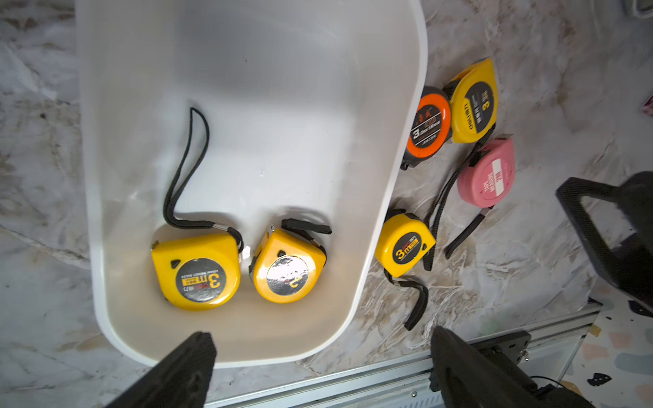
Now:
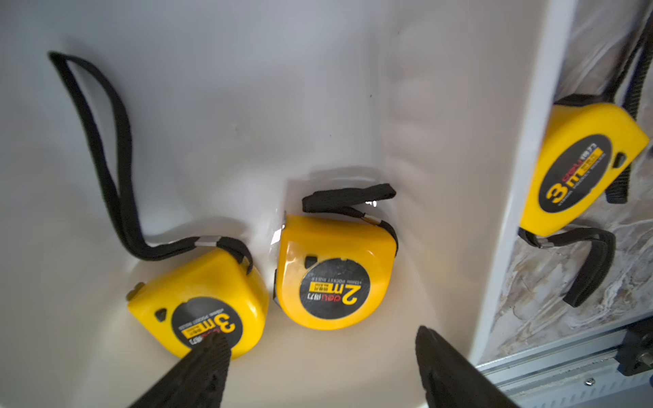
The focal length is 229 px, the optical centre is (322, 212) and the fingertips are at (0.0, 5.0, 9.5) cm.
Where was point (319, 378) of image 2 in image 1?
[262, 332]
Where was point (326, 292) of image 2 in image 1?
[282, 276]
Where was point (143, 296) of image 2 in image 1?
[165, 248]
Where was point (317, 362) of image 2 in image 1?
[262, 323]
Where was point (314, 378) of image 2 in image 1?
[258, 331]
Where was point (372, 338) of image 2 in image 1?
[299, 312]
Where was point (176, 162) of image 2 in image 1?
[220, 176]
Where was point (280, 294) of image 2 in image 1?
[256, 270]
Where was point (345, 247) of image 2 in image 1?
[300, 252]
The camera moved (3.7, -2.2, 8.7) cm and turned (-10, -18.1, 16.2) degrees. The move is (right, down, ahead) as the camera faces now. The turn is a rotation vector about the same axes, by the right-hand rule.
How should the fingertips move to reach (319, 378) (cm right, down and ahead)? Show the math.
Match in image 1: (262, 332)
Lens distortion: small
Without the rotation = (262, 332) rotated by (10, 18.1, -16.2) degrees = (364, 285)
Shift in y = 285 - 378 = -93 px
Pixels from centre = 285 - 212 = 73 px
Depth = (focal length * move down - pixels from centre * move ahead) / shift = (229 * (-2.2) - 73 * 8.7) / (-93) = (-503.8 - 635.1) / (-93) = -1138.9 / (-93) = 12.2 cm
Right of the camera ~ -0.2 cm
Down from the camera ~ 8.2 cm
From the fingertips = (right, down, depth) - fingertips = (-0.2, 8.2, 12.2) - (0.0, 5.0, 9.5) = (-0.2, 3.2, 2.7) cm
Is that point where the fingertips would close? no
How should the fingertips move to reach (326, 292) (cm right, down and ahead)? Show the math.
Match in image 1: (282, 276)
Lens distortion: small
Without the rotation = (282, 276) rotated by (10, 18.1, -16.2) degrees = (368, 233)
Shift in y = 233 - 292 = -59 px
Pixels from centre = 233 - 212 = 21 px
Depth = (focal length * move down - pixels from centre * move ahead) / shift = (229 * (-2.2) - 21 * 8.7) / (-59) = (-503.8 - 182.7) / (-59) = -686.5 / (-59) = 11.6 cm
Right of the camera ~ 0.2 cm
Down from the camera ~ 3.8 cm
From the fingertips = (right, down, depth) - fingertips = (0.2, 3.8, 11.6) - (0.0, 5.0, 9.5) = (0.2, -1.2, 2.1) cm
Is that point where the fingertips would close? no
